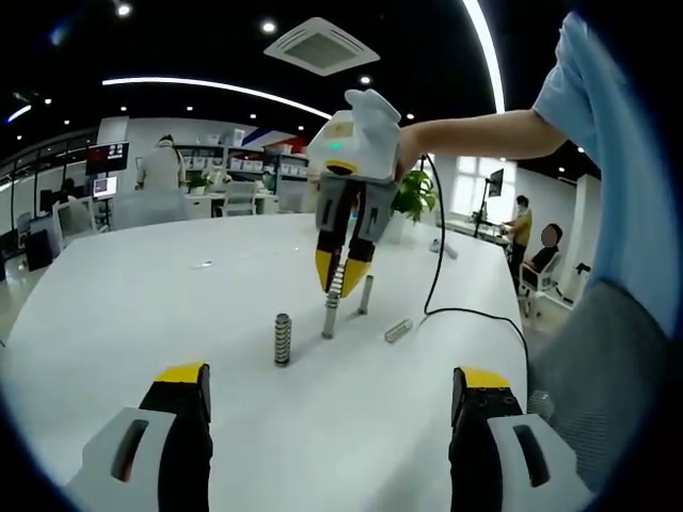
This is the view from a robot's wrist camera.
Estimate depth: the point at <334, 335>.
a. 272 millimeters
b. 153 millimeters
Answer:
a. 272 millimeters
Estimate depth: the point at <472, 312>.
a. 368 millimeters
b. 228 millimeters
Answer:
a. 368 millimeters
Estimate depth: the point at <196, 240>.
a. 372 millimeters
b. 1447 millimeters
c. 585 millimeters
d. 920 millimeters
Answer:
c. 585 millimeters
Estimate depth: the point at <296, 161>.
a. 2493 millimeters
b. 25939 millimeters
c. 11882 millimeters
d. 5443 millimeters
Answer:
d. 5443 millimeters
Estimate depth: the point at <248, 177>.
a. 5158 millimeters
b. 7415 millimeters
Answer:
a. 5158 millimeters
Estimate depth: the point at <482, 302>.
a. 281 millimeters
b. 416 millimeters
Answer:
b. 416 millimeters
